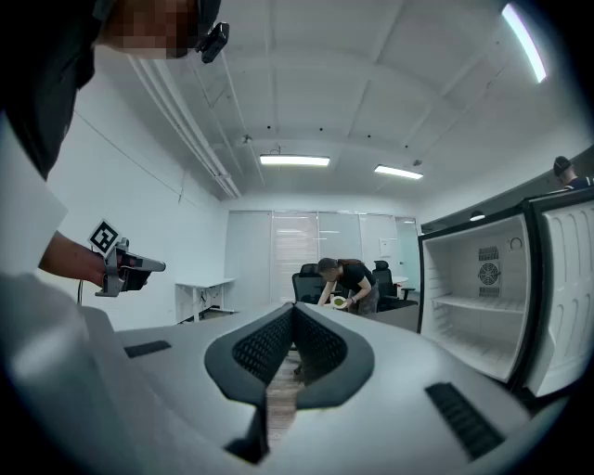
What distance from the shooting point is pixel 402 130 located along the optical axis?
212.9cm

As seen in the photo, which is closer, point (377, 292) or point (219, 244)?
point (377, 292)

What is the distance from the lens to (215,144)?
237.0cm

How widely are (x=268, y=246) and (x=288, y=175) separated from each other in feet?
6.29

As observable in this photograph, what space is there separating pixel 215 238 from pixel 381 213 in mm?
4305

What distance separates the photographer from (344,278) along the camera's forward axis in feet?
4.44

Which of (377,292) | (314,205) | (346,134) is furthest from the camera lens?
(314,205)

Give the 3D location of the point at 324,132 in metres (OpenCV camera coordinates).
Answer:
(0.557, -2.223, 2.510)

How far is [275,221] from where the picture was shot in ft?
10.77

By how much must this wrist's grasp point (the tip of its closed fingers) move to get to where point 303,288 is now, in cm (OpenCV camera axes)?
(8.5, 59.3, 162.4)

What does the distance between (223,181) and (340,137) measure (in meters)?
2.70

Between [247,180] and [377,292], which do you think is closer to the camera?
[377,292]

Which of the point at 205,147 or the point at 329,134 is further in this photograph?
the point at 329,134

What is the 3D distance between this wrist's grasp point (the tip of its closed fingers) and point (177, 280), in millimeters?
2641

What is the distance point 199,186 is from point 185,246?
126.1cm

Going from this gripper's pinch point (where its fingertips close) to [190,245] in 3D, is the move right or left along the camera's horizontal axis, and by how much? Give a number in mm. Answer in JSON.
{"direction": "left", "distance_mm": 1952}

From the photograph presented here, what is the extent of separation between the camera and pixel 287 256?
313.7cm

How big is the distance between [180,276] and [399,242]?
5.01 metres

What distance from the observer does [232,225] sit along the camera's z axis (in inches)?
126.46

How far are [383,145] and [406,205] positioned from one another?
198.9cm

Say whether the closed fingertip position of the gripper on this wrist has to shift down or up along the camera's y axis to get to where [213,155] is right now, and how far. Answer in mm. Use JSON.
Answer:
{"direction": "up", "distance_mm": 1420}

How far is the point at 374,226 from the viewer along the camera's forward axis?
3381 millimetres

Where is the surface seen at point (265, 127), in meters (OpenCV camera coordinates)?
(-0.654, -2.259, 2.395)

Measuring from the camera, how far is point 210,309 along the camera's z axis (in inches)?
103.88

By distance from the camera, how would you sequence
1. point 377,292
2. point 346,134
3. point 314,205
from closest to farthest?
1. point 377,292
2. point 346,134
3. point 314,205

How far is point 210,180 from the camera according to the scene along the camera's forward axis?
2.80 metres

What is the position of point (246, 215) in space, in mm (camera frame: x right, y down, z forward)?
(-1258, -539, 3282)
